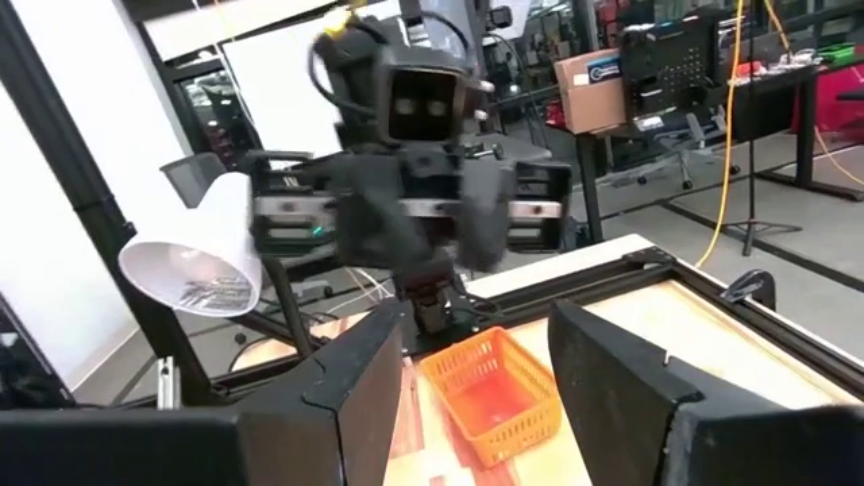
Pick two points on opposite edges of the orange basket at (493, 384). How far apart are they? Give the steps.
Physical size ≈ 12.3 cm
Edge pixels: (454, 419), (542, 363)
Apparent size = √((542 - 454)² + (419 - 363)²) = 104 px
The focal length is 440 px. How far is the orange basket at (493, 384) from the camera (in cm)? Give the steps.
Depth = focal length · physical size / apparent size = 440 · 12.3 / 104 = 52.0 cm
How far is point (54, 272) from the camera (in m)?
2.428
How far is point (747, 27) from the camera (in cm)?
225.0
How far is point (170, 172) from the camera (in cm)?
254.4
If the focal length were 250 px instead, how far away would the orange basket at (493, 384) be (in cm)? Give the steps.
Depth = focal length · physical size / apparent size = 250 · 12.3 / 104 = 29.6 cm
